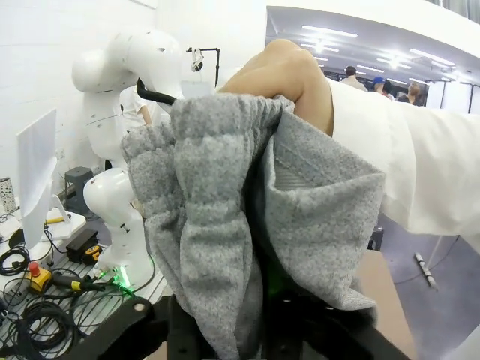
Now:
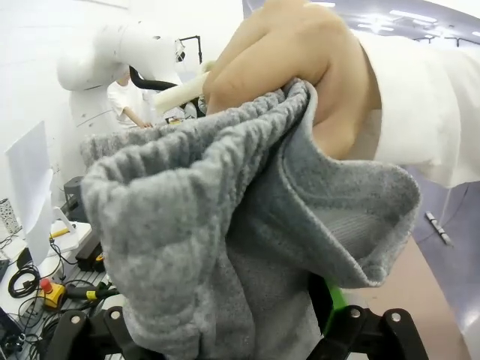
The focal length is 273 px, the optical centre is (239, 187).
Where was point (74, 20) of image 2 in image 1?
[100, 12]
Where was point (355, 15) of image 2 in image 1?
[375, 49]
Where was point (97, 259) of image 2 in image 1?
[86, 252]
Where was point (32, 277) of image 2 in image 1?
[22, 259]
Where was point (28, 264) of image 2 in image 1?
[20, 245]
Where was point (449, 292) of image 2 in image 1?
[426, 334]
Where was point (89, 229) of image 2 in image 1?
[83, 221]
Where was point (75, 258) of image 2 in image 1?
[65, 247]
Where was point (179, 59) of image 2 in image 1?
[196, 69]
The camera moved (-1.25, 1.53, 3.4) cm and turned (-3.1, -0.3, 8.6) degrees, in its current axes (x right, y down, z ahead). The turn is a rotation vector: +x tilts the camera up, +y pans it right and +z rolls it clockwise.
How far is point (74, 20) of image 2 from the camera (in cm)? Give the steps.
Match in image 1: (100, 12)
Lens distortion: too large to triangulate
Depth by eye ≈ 242.6 cm
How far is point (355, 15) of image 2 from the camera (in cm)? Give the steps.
Match in image 1: (375, 49)
Lens distortion: too large to triangulate
Depth by eye ≈ 444.4 cm
